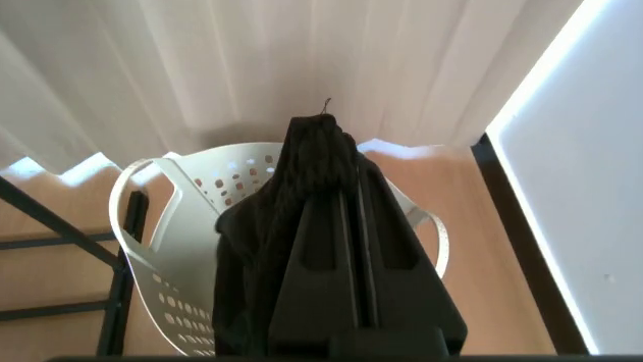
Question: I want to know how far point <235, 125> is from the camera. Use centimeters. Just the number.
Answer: 85.4

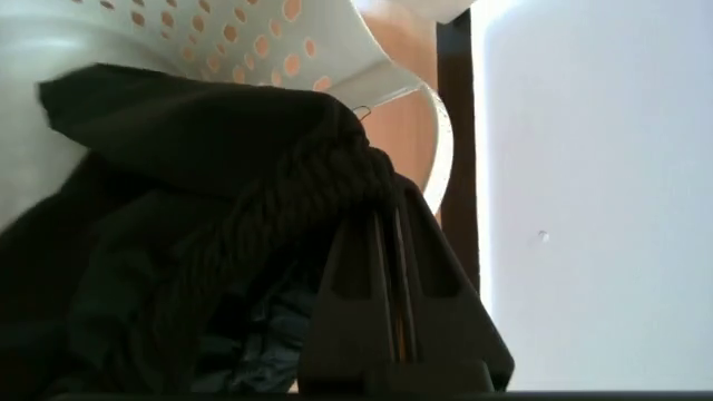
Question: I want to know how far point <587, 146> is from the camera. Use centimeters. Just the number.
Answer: 49.6

